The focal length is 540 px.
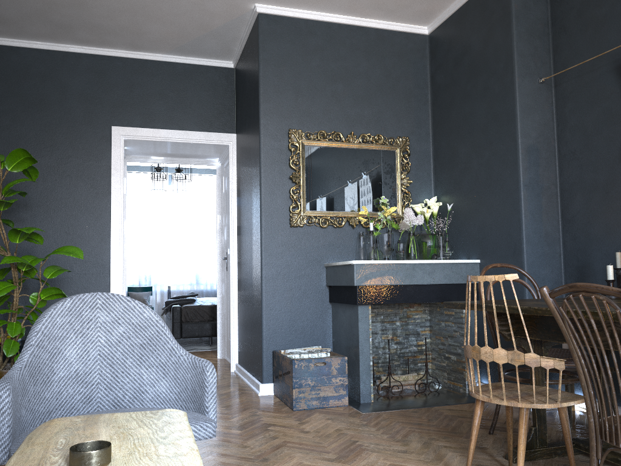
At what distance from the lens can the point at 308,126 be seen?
4278 mm

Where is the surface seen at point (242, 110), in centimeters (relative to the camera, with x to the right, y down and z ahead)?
(-61, -119, 488)

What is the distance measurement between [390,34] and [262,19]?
1.11m

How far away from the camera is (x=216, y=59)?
17.2 ft

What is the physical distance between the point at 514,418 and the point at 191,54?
4.13 meters

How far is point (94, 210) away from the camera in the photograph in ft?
15.8

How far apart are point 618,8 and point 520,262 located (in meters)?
1.60

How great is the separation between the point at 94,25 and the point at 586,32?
374cm

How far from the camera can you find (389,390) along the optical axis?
3866 mm

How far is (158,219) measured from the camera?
371 inches

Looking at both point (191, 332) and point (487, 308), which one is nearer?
point (487, 308)

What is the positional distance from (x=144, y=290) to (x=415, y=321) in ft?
19.8

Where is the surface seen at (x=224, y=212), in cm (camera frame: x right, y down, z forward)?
(-97, -32, 603)

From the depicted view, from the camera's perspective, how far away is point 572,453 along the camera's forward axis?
2.07 meters

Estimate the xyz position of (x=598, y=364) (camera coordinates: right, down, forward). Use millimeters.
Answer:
(1414, 603, 2642)

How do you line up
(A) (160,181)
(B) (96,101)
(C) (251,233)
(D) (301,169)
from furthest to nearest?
(A) (160,181) > (B) (96,101) > (C) (251,233) > (D) (301,169)

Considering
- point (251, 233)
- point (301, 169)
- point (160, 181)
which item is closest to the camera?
point (301, 169)

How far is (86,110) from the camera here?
487cm

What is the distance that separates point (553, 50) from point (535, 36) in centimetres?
15

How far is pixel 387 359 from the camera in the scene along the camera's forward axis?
428 centimetres

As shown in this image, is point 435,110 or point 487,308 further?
point 435,110

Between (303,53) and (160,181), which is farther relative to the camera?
(160,181)

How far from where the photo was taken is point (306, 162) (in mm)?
4227
